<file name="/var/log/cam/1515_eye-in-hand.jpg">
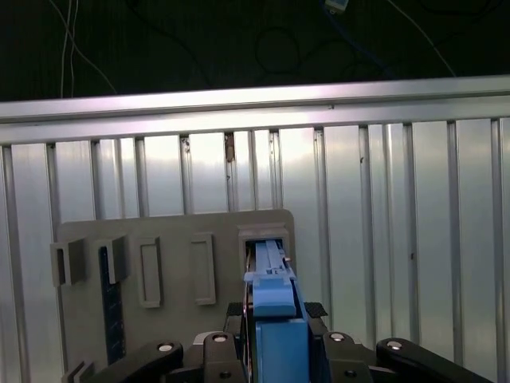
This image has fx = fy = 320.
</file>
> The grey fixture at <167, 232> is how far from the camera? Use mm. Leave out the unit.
273
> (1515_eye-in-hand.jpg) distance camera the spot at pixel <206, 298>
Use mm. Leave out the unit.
268
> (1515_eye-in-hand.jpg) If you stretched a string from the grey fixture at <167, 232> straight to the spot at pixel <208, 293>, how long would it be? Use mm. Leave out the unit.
63
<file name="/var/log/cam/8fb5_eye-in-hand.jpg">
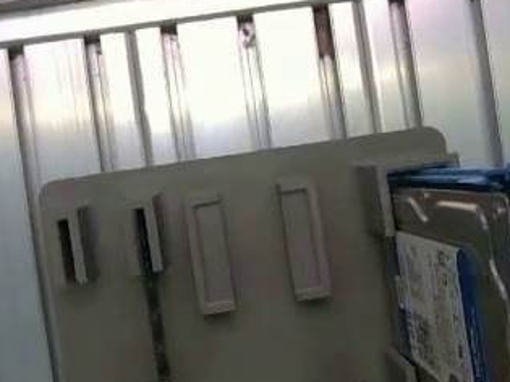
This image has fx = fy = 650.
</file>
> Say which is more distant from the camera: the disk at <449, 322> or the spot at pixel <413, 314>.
spot at pixel <413, 314>
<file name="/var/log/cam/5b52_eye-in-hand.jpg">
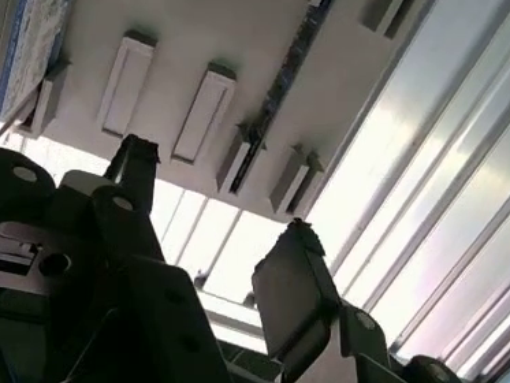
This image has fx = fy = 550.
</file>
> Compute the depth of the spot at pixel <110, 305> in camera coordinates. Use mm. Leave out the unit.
89
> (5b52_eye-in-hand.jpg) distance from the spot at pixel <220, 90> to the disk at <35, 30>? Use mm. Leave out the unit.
113
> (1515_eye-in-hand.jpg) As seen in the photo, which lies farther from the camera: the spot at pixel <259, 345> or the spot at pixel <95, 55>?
spot at pixel <95, 55>
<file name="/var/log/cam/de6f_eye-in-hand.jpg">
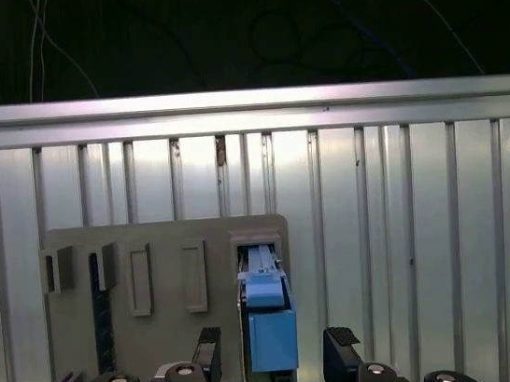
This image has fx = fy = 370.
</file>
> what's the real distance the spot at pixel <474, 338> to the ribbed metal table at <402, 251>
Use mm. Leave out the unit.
101
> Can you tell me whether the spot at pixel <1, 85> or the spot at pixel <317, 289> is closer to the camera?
spot at pixel <317, 289>
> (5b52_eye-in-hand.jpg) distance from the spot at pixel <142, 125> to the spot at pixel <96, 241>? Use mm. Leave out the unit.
220
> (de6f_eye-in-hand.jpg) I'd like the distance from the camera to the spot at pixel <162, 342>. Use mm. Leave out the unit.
311
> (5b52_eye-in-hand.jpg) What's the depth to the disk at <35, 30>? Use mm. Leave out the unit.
210
